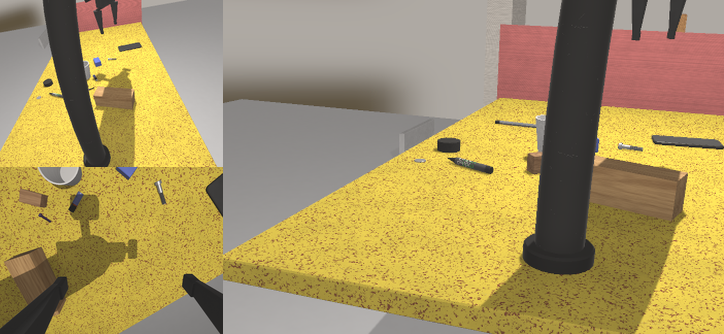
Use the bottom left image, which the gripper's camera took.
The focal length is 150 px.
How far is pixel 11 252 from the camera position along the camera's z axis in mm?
391

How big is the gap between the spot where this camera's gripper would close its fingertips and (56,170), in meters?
0.305

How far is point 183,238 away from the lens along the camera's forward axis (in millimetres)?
385

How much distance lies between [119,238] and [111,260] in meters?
0.066

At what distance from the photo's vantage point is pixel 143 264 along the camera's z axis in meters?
0.404

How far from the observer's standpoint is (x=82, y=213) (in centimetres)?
36.5

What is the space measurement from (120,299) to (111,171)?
34.1 centimetres

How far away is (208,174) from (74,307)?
497 millimetres

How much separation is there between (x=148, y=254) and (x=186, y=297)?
4.236 ft

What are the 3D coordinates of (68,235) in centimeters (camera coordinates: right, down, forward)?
(-11.2, -3.9, 38.0)

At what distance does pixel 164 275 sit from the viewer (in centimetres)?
41.4

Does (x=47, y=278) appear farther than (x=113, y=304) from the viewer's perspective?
No

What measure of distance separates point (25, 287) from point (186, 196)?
0.444 m

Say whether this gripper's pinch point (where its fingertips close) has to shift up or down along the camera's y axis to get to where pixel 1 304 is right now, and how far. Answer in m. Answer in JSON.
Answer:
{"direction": "down", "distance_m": 0.132}

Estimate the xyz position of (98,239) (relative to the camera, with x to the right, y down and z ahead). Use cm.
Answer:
(-3.5, -2.8, 38.4)

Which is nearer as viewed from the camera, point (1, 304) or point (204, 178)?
point (204, 178)

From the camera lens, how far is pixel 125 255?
397mm

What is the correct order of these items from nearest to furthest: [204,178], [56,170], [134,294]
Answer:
[56,170], [204,178], [134,294]

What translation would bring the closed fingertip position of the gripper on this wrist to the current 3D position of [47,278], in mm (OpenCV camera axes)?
(-173, 43, 234)

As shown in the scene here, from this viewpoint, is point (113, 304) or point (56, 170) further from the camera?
point (113, 304)

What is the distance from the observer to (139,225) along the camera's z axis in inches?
14.75

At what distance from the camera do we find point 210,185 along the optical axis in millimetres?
343

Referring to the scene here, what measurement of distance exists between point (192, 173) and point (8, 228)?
469 millimetres

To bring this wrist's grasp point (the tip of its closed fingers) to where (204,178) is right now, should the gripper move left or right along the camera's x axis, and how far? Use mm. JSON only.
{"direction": "right", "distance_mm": 207}

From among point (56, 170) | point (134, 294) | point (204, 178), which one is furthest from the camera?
point (134, 294)

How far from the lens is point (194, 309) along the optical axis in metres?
1.470

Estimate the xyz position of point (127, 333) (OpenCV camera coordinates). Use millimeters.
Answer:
(171, 876, 1545)
